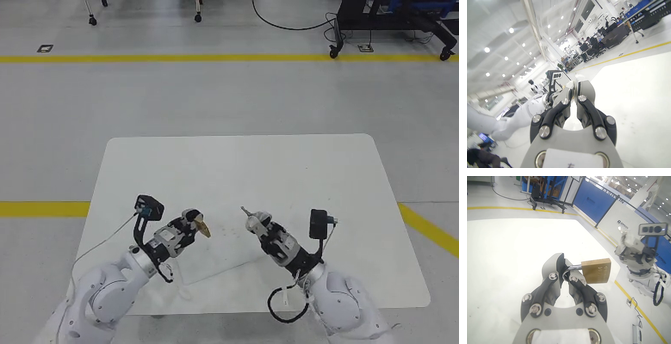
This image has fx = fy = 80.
What's farther from the viewpoint: the lock near (596, 271) or pixel (540, 289)? the lock near (596, 271)
From the camera, how far is pixel (529, 234)? ~14.3 in
Distance from the lock near (596, 271) to pixel (636, 283)? ~11.0 in
Estimate the extra distance from the camera to pixel (584, 230) compared with pixel (504, 284). ~18.7 in
From where this photo was taken, how far away is pixel (610, 229)? ~98.0 in
Pixel (636, 283) — depth? ~10.5 in
how far away is pixel (629, 198) from the camera in this shot ~118.4 in
